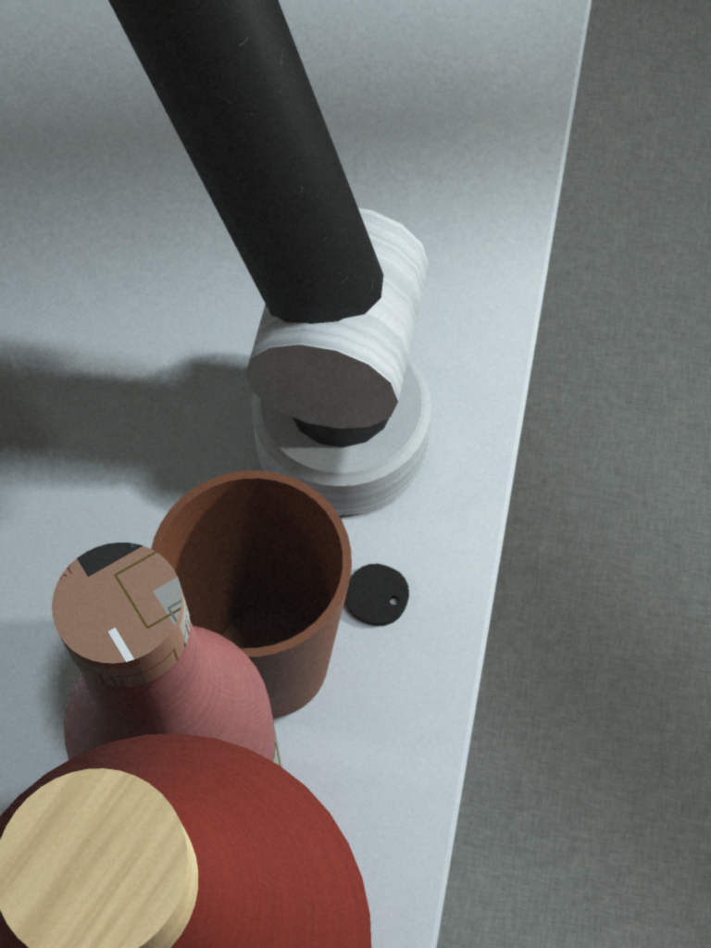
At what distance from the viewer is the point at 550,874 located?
1.273m

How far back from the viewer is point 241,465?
59.8 cm

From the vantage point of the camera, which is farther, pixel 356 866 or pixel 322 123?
pixel 322 123

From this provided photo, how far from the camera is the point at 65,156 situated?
675mm

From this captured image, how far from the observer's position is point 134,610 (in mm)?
321

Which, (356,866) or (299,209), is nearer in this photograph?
(356,866)

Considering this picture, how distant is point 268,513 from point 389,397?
0.060 meters

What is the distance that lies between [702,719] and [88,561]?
1.106 m

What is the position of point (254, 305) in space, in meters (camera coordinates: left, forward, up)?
(0.046, 0.636, 0.077)

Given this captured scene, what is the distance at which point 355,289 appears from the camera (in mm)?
477

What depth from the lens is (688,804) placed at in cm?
130.1

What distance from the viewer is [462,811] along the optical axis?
1.299 meters

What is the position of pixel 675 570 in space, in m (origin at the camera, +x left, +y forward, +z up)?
(-0.323, 1.408, -0.098)

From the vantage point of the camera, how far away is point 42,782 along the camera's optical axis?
29.6 centimetres

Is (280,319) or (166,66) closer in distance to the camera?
(166,66)

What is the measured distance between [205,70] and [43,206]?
29.9 cm

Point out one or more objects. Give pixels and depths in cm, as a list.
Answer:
- cup (263,574): 54.0 cm

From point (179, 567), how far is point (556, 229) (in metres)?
1.188
